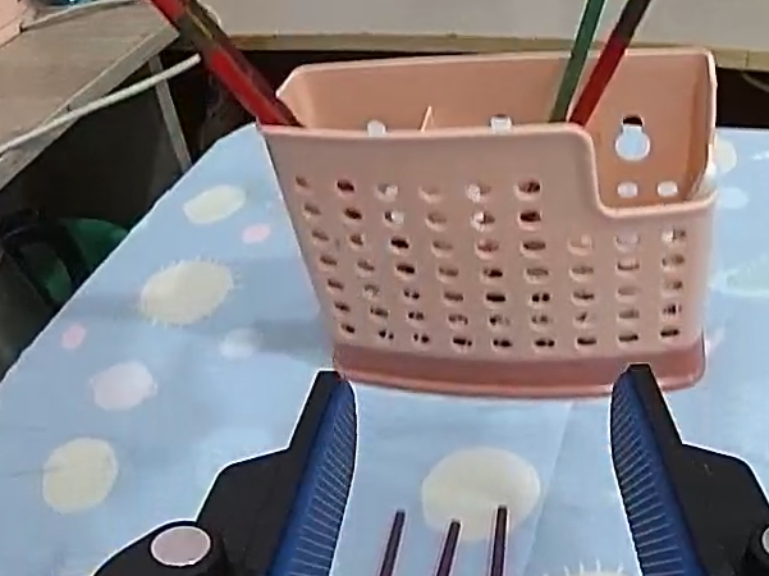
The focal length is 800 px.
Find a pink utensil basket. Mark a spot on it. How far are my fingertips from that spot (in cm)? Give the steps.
Where the fingertips would meet: pixel (489, 417), depth ≈ 12.9 cm
Pink utensil basket: pixel (488, 247), depth ≈ 32.8 cm
Ahead = object depth - fingertip depth = 32.8 - 12.9 = 19.9 cm
Right of the fingertips ≈ 0.1 cm
Down from the fingertips ≈ -1.6 cm
Straight-line distance = √(ahead² + right² + down²) = √(19.9² + 0.1² + (-1.6)²) = 20.0 cm
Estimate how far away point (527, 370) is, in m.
0.36
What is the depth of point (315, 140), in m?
0.31
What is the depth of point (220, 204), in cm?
54.1
